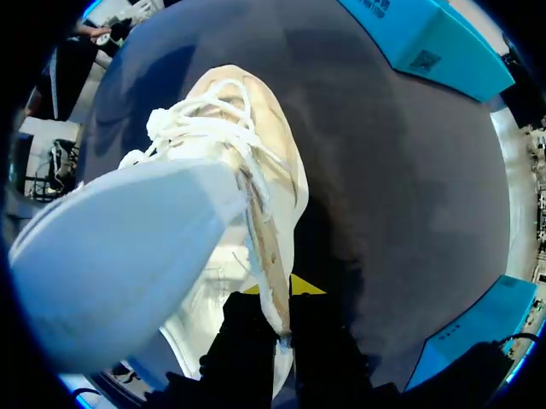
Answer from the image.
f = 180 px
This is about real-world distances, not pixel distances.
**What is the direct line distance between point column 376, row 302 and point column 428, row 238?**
97 mm.

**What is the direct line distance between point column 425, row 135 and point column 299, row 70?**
175 mm.

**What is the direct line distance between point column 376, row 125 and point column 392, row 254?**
140 mm.

